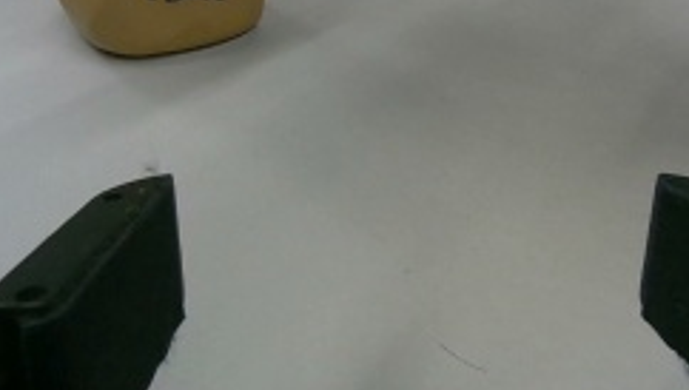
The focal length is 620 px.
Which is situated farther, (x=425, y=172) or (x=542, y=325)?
(x=425, y=172)

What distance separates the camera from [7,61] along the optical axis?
24.5 cm

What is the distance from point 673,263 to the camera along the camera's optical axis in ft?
0.301

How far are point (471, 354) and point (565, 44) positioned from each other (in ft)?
0.628

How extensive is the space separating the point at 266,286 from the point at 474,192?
84mm

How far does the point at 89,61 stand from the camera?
25.1 centimetres

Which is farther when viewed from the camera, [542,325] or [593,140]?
[593,140]

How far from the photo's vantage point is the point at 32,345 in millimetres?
63

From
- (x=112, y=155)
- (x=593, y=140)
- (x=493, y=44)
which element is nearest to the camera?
(x=112, y=155)

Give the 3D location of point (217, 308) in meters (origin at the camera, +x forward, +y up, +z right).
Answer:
(0.178, -0.032, -0.036)

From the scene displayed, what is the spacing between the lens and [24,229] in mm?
190

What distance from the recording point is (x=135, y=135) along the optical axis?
224 mm

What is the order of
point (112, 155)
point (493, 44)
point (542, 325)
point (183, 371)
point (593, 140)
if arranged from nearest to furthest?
point (183, 371) < point (542, 325) < point (112, 155) < point (593, 140) < point (493, 44)

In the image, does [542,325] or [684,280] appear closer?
[684,280]

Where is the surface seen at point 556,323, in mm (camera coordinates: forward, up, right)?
(187, -39, 65)

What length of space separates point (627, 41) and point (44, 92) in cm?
27.5

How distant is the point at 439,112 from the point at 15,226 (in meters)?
0.159

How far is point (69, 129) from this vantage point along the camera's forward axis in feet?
0.728

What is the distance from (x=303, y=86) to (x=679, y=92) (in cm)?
17.9

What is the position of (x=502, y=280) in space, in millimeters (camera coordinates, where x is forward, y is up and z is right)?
(196, -27, 50)

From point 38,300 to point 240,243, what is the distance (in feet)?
0.427

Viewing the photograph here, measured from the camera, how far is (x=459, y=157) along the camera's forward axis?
0.770 feet

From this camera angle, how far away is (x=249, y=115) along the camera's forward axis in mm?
239
